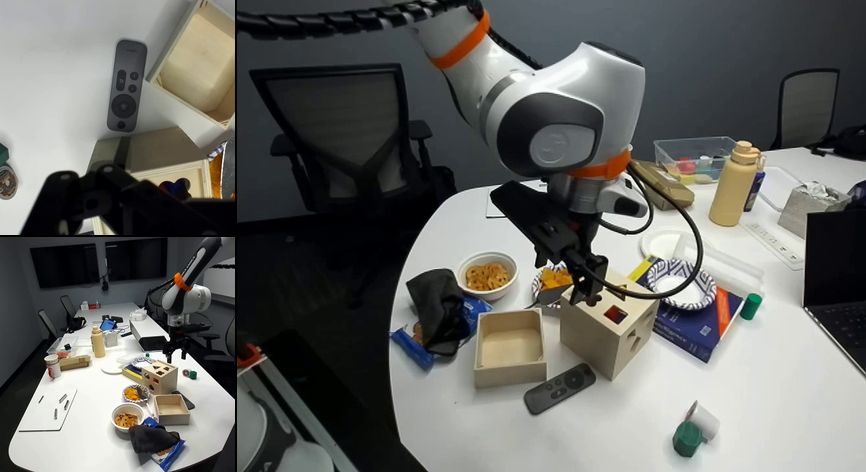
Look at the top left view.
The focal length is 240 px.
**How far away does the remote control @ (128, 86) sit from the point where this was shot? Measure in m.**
Approximately 0.371m.

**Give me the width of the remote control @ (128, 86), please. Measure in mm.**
Approximately 47mm.

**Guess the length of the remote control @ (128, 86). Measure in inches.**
5.6in end to end.

